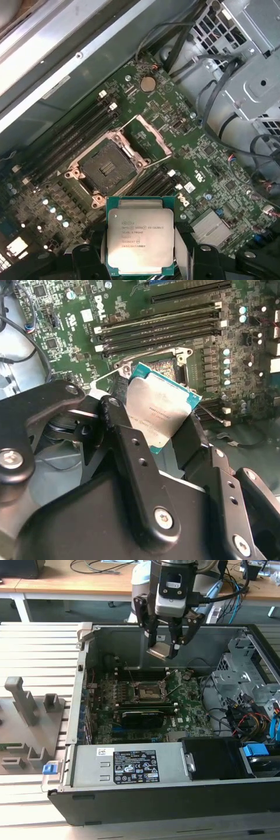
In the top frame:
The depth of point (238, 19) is 9.4 in.
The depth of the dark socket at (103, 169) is 12.3 in.
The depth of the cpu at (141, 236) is 5.7 in.
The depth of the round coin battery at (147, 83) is 12.1 in.
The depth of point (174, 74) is 12.9 in.
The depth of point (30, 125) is 9.5 in.
